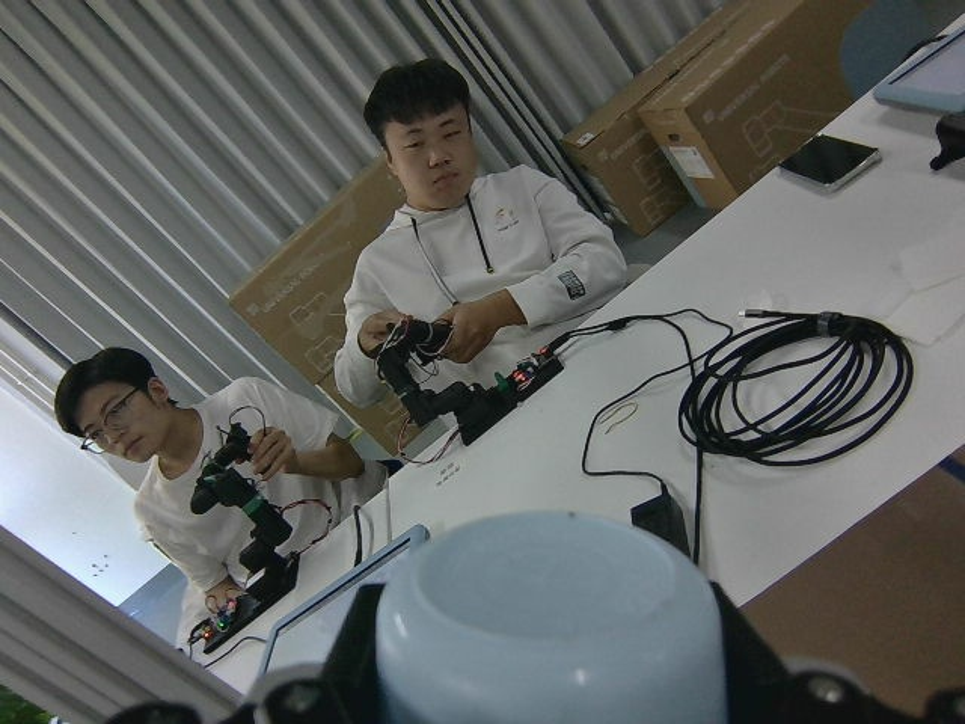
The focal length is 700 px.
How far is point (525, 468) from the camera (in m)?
0.944
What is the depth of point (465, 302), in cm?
137.8
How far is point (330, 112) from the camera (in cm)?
291.5
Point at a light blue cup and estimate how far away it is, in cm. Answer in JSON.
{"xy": [523, 617], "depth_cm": 11.5}
